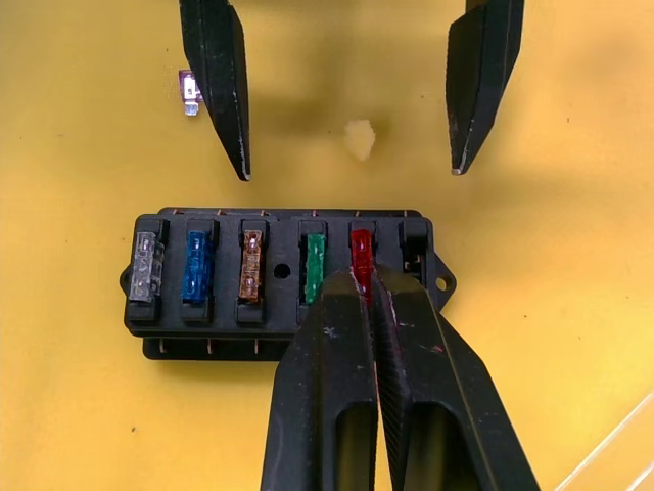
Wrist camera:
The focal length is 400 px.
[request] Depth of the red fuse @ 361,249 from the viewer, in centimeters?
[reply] 11.0
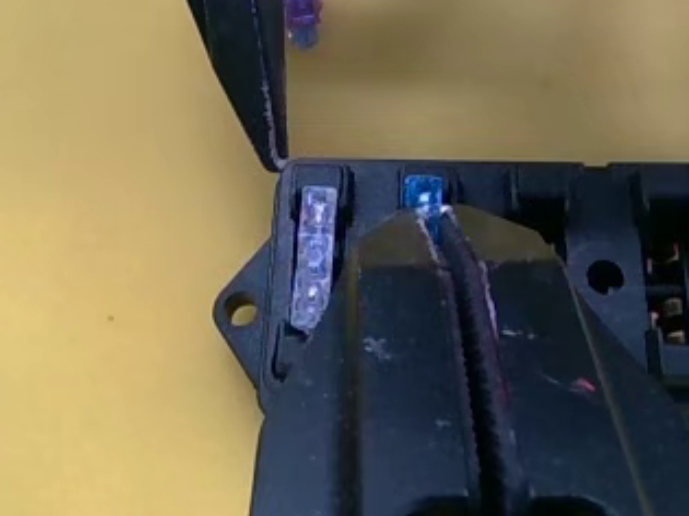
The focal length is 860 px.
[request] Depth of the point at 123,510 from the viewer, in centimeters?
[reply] 13.6
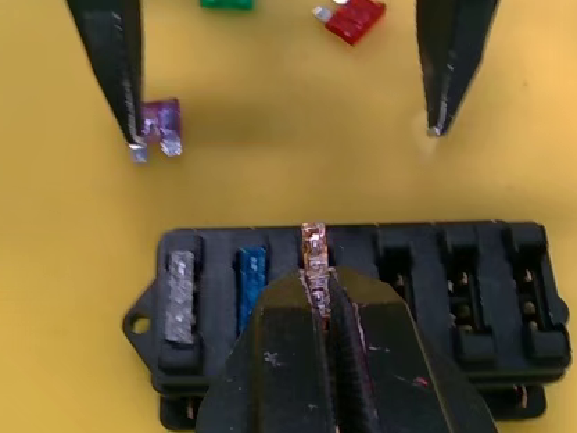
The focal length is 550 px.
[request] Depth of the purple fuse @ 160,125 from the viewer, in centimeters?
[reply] 16.2
